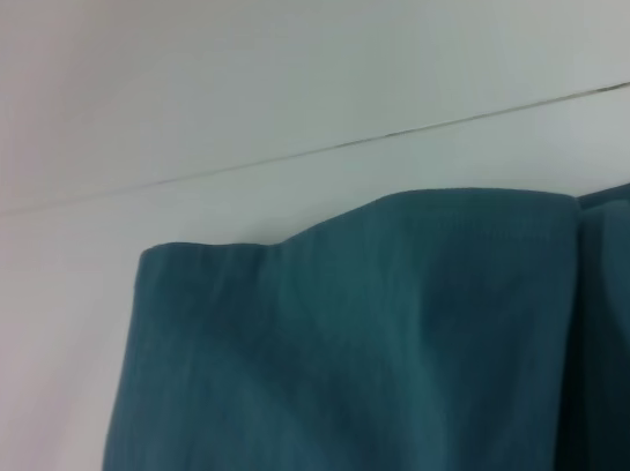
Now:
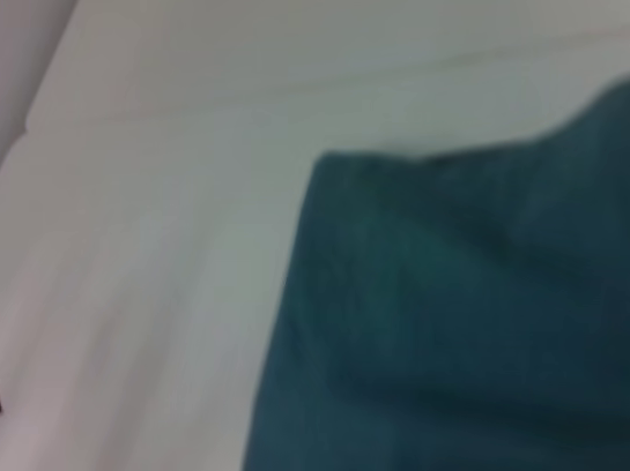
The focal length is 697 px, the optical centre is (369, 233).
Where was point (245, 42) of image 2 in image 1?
[122, 131]
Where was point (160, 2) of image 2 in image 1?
[32, 93]
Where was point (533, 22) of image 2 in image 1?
[431, 104]
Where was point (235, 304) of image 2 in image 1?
[95, 436]
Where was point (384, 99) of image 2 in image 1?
[273, 189]
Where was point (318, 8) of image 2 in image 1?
[203, 95]
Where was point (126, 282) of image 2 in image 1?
out of view
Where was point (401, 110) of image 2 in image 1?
[293, 200]
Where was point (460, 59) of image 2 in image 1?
[356, 144]
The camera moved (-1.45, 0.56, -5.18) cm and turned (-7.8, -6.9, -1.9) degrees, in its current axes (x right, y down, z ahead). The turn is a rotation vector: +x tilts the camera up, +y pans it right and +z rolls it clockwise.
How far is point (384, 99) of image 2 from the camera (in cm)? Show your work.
Same point in image 1: (273, 189)
Lens distortion: small
Without the rotation = (273, 189) rotated by (7.8, 6.9, 1.9) degrees = (360, 91)
Shift in x = 360 - 384 = -24 px
Pixels from centre = 360 - 369 = -9 px
Depth = (focal length * move right - pixels from centre * move ahead) / shift = (697 * (-1.45) - (-9) * (-5.18)) / (-24) = (-1010.65 - 46.62) / (-24) = -1057.27 / (-24) = 44.1 cm
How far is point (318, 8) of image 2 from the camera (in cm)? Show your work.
Same point in image 1: (203, 95)
Lens distortion: small
Without the rotation = (203, 95) rotated by (7.8, 6.9, 1.9) degrees = (292, -7)
Shift in x = 292 - 318 = -26 px
Pixels from centre = 292 - 369 = -77 px
Depth = (focal length * move right - pixels from centre * move ahead) / shift = (697 * (-1.45) - (-77) * (-5.18)) / (-26) = (-1010.65 - 398.86) / (-26) = -1409.51 / (-26) = 54.2 cm
